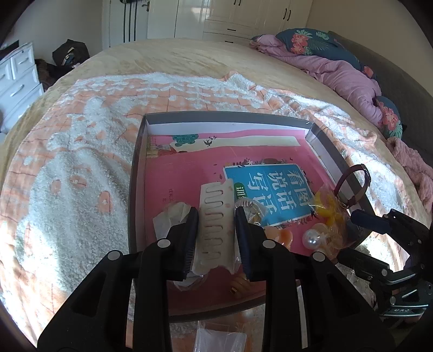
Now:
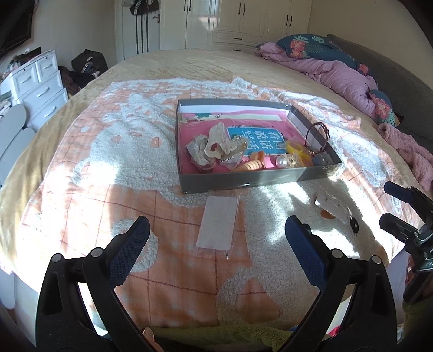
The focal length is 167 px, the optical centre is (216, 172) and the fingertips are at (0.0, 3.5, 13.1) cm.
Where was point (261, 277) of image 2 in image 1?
out of view
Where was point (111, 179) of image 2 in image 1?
[51, 276]
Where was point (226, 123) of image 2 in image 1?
[223, 157]
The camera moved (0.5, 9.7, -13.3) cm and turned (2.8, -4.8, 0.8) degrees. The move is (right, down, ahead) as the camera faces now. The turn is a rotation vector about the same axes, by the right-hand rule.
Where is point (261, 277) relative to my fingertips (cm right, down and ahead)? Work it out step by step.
Same point in image 1: out of view, so can't triangulate
Estimated depth ≈ 15.8 cm
Right of the camera ≈ 5.1 cm
Down from the camera ≈ 12.0 cm
From the fingertips = (right, down, depth) − fingertips = (5.1, 12.0, 15.8) − (0.0, 3.5, 13.1) = (5.1, 8.5, 2.7) cm
Would closing now pinch that exact spot? no
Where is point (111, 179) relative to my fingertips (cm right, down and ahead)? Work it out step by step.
Same point in image 1: (51, 276)
Lens distortion: too large to triangulate
Estimated depth ≈ 21.8 cm
Right of the camera ≈ -16.0 cm
Down from the camera ≈ 1.1 cm
From the fingertips = (right, down, depth) − fingertips = (-16.0, 1.1, 21.8) − (0.0, 3.5, 13.1) = (-16.0, -2.4, 8.7) cm
Would closing now pinch that exact spot? no
